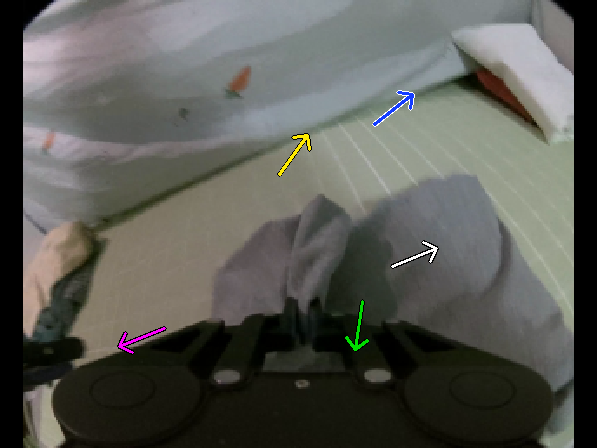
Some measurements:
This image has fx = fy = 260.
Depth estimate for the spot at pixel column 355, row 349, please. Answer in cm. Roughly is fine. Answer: 7
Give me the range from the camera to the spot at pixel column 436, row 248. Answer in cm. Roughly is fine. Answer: 19
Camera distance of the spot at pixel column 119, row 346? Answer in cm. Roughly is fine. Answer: 28
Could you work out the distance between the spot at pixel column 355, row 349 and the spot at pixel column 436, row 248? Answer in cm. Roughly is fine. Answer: 16
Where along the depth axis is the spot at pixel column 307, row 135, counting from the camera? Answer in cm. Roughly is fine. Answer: 47
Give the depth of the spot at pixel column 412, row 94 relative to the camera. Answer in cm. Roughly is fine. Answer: 46
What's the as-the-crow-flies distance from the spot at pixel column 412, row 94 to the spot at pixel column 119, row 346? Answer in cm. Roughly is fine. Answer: 72
